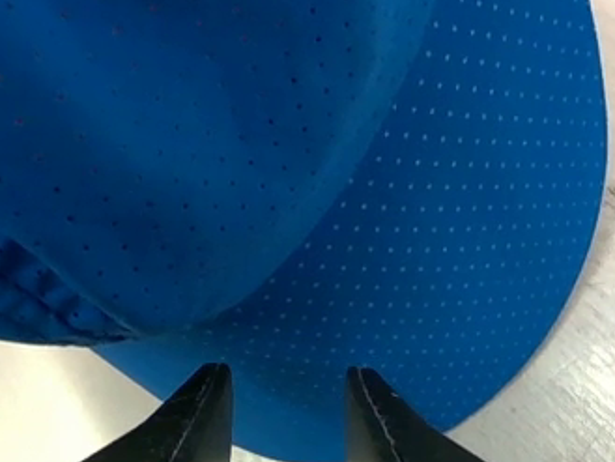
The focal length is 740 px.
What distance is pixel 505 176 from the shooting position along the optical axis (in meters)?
0.15

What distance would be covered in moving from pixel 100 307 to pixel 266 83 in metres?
0.04

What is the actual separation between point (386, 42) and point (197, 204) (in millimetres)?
40

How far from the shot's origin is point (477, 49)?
0.447 feet

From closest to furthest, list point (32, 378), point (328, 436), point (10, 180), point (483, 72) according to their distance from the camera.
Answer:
point (10, 180) → point (483, 72) → point (328, 436) → point (32, 378)

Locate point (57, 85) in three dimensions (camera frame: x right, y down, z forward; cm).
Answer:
(-2.8, -1.6, 8.2)

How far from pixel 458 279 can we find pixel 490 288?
1.0cm

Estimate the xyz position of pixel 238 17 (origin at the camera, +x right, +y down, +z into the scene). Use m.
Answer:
(-0.009, -0.027, 0.095)

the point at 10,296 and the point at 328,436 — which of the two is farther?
the point at 328,436

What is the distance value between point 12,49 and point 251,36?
0.104ft

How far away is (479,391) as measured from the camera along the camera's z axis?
0.18 m

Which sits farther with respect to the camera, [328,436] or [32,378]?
[32,378]

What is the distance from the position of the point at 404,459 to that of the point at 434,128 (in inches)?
2.73

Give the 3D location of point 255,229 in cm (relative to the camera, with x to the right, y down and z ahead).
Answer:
(-0.8, 0.0, 11.6)

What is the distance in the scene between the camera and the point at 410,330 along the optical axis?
0.16 m

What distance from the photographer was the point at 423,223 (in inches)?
5.93

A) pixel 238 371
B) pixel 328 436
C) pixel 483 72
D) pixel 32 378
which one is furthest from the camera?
pixel 32 378

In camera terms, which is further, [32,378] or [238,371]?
[32,378]

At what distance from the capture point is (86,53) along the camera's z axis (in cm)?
8.4

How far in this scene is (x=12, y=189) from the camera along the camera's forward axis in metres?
0.08

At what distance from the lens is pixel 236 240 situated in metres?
0.11

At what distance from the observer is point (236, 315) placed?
0.15 m

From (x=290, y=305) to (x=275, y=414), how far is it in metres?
0.04
